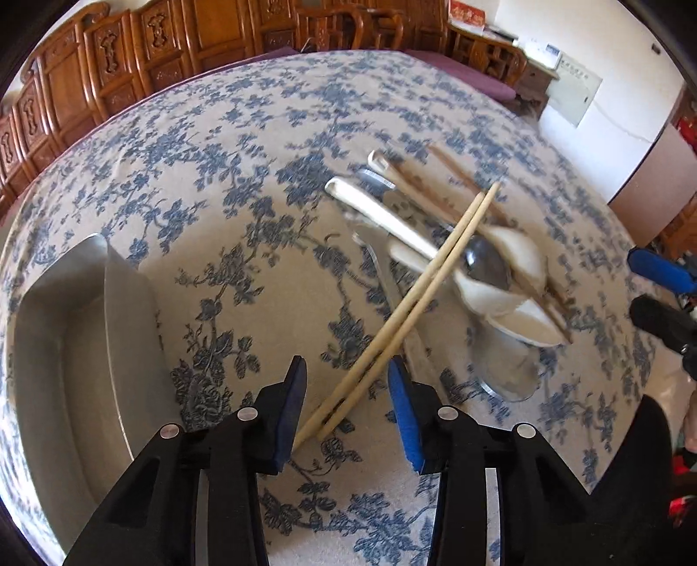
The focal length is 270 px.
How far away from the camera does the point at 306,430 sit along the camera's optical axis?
12.2 cm

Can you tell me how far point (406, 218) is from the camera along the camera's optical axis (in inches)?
7.33

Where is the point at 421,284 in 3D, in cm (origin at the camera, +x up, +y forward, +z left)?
(0.7, 14.8, -4.1)

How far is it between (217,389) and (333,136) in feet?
0.782

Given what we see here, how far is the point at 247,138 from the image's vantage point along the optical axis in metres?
0.226

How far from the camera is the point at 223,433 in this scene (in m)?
0.068

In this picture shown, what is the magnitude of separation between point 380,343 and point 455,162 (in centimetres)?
20.2

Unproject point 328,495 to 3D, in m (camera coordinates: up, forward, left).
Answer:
(-0.100, 0.107, 0.010)

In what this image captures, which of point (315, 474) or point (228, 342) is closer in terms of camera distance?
point (315, 474)

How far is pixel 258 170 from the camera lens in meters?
0.202

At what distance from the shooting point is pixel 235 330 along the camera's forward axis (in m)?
0.142

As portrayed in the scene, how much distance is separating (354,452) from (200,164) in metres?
0.266

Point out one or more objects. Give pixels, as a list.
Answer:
- matt grey metal tray (87, 348)

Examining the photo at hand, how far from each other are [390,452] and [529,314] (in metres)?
0.118

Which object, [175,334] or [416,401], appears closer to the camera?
[416,401]

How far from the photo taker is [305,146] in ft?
0.726

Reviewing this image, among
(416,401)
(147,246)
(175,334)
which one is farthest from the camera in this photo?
(147,246)

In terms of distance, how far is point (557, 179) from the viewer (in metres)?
0.251
